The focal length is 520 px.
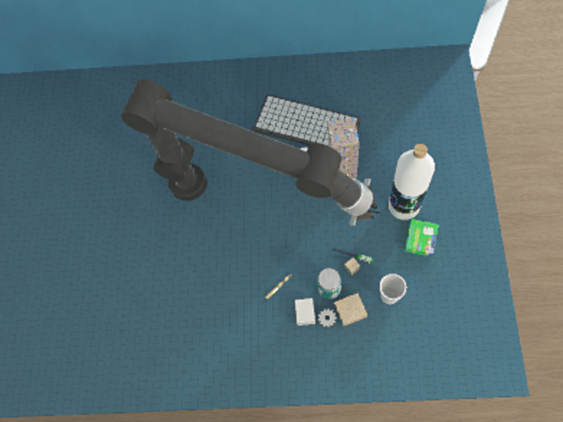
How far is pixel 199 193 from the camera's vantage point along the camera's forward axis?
1517 millimetres

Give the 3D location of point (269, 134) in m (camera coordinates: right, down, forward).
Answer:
(-0.033, -0.227, 1.585)

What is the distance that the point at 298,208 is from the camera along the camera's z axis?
58.61 inches

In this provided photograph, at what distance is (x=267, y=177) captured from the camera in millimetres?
1537

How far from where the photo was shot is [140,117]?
1142mm

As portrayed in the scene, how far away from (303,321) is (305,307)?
38 mm

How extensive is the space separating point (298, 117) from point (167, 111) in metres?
0.53

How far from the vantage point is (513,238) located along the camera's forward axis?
222.3cm

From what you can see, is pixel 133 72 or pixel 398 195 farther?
pixel 133 72

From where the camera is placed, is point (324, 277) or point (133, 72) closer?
point (324, 277)

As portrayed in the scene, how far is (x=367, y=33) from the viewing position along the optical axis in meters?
1.61

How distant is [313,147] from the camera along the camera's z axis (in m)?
1.14

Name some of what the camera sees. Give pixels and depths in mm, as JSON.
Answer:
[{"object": "bottle", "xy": [411, 182], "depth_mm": 1234}, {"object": "box", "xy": [350, 308], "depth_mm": 1329}]

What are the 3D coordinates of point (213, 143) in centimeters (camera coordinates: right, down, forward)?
(-14.5, -14.5, 115.3)

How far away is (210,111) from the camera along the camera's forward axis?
5.398 feet

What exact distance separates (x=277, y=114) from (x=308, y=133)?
0.12 meters

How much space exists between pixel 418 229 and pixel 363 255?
0.537 feet
